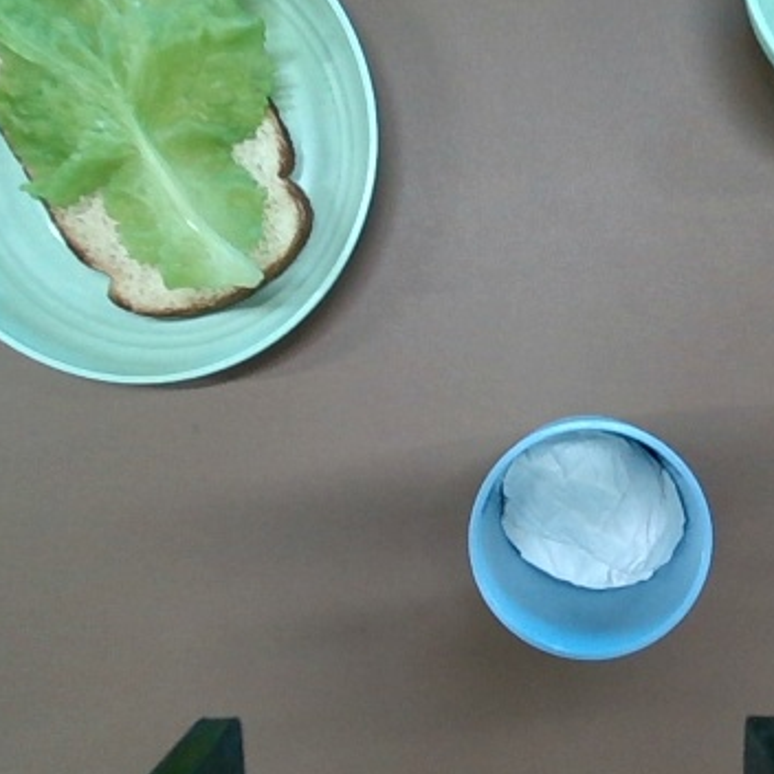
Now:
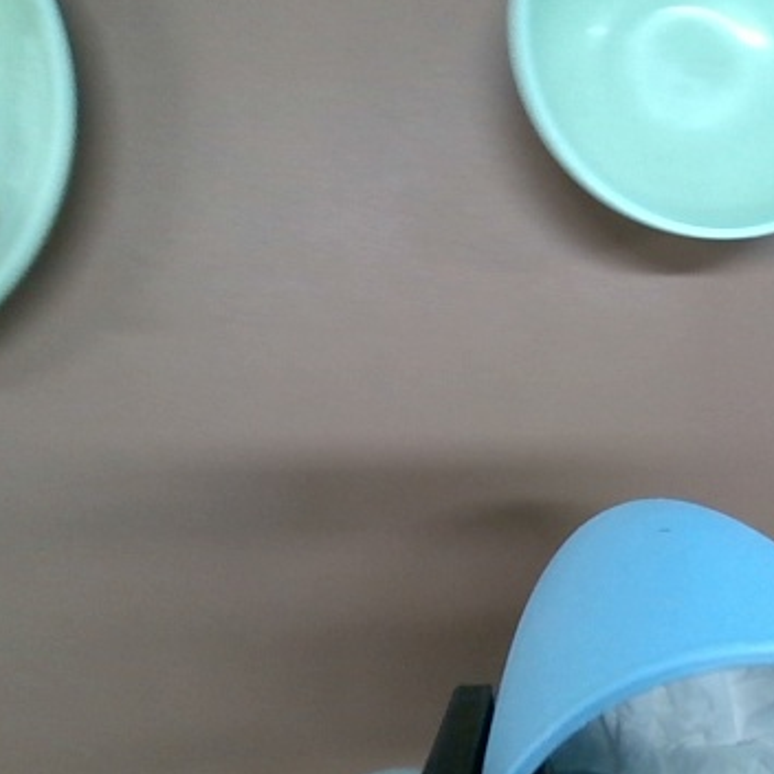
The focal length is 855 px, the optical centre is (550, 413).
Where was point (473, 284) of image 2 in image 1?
[711, 210]
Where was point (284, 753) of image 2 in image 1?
hidden
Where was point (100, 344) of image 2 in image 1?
[407, 307]
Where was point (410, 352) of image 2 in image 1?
[663, 278]
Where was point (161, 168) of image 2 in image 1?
[438, 152]
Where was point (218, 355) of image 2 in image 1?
[504, 302]
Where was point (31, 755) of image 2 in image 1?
[394, 656]
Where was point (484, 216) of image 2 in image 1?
[713, 149]
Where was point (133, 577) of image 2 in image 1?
[456, 499]
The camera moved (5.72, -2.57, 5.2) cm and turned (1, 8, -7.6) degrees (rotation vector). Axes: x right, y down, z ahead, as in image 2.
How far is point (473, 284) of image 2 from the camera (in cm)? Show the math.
Same point in image 1: (711, 210)
Lens distortion: small
Without the rotation = (711, 210) rotated by (-1, -8, 7.6) degrees = (613, 244)
Disparity in x = 613 − 473 = 140 px
Pixels from centre = 613 − 550 = 63 px
Depth = (focal length × move right − pixels from centre × move ahead) / disparity = (855 × 5.72 − 63 × 5.2) / 140 = (4890.6 − 327.6) / 140 = 4563 / 140 = 32.6 cm
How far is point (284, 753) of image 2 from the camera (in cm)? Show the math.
Same point in image 1: hidden, so can't triangulate
Estimated depth ≈ 32.8 cm
